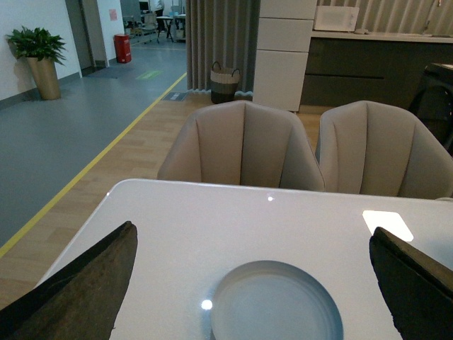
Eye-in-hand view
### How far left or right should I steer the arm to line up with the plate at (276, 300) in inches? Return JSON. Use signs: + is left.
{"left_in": -2.9}

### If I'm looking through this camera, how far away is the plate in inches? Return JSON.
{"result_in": 18.2}

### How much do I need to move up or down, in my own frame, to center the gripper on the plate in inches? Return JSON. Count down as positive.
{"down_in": 13.4}

